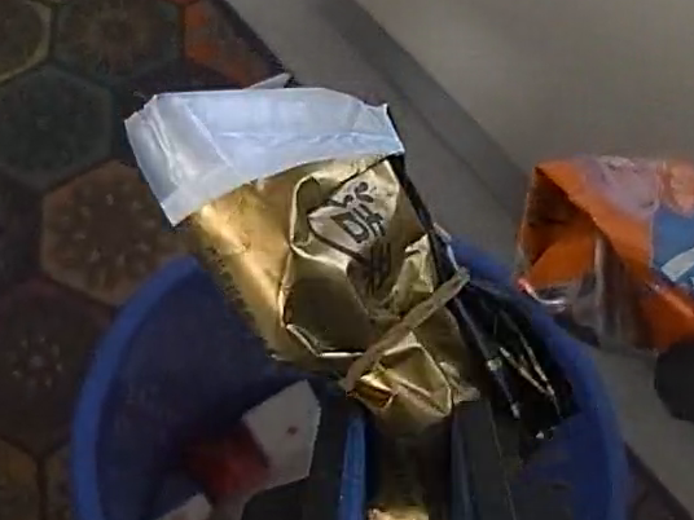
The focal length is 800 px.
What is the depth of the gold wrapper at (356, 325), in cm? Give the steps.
Physical span: about 4.4 cm
Edges: (274, 176), (417, 434)
Span in the image = sqrt((417 - 274)^2 + (434 - 176)^2) = 295 px
Distance from the camera = focal length * physical span / span in the image = 800 * 4.4 / 295 = 11.9 cm
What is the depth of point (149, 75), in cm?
75.5
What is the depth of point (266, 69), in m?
0.79
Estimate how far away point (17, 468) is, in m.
0.54
